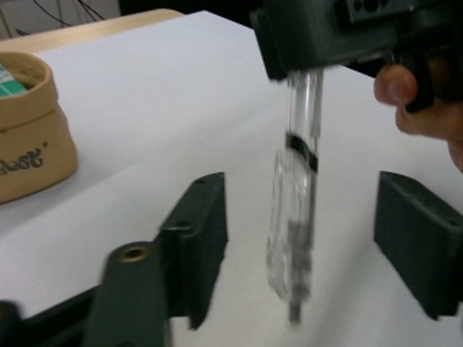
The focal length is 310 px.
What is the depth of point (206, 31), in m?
0.495
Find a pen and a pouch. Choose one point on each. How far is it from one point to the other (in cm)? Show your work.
Pen: pixel (295, 201), depth ≈ 10.3 cm
Pouch: pixel (13, 136), depth ≈ 18.9 cm
Gap in the image plane ≈ 16.9 cm
Depth gap = 18.9 − 10.3 = 8.6 cm
Straight-line distance = √(gap in the image plane² + depth gap²) = √(16.9² + 8.6²) = 19.0 cm
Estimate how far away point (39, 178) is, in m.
0.215
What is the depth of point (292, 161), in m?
0.104
